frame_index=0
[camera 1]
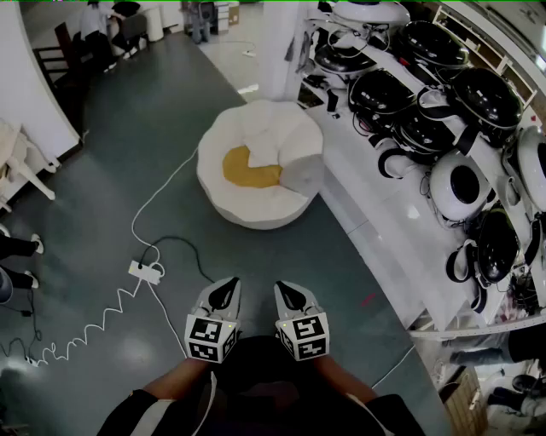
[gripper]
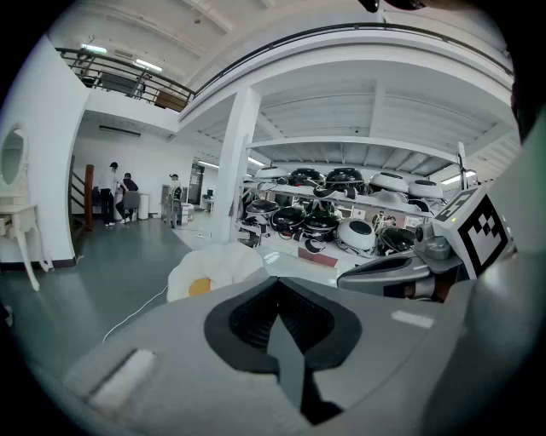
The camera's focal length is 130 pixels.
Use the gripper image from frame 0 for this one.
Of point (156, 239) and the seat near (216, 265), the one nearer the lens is the seat near (216, 265).
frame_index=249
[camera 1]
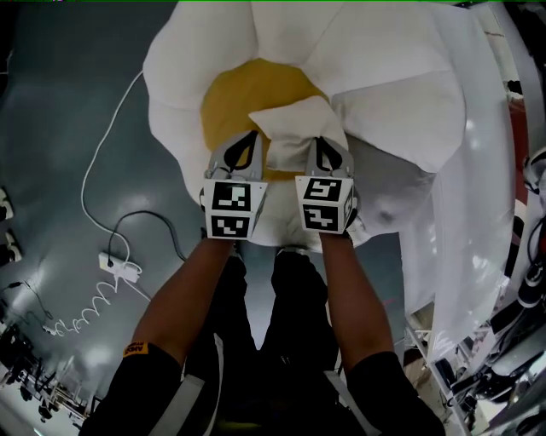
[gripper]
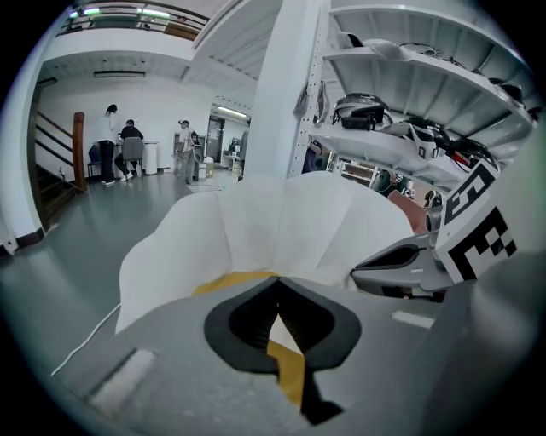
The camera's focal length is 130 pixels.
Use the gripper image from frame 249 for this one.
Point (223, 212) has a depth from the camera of 0.40 m.
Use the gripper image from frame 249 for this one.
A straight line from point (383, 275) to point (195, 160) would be 3.61 m long.
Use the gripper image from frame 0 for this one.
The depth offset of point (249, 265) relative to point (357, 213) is -3.91 m.
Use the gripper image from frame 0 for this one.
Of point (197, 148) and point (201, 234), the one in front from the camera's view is point (201, 234).
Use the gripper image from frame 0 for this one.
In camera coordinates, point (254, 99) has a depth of 1.22 m.
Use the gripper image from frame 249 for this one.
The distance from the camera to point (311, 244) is 0.38 m.
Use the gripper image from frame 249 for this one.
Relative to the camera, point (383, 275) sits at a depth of 0.11 m.
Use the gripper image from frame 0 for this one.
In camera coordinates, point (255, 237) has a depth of 1.99 m.
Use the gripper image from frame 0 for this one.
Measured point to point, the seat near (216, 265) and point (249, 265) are 0.34 m apart.
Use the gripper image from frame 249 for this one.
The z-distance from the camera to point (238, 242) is 0.39 m.
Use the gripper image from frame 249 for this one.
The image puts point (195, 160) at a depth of 2.70 m.
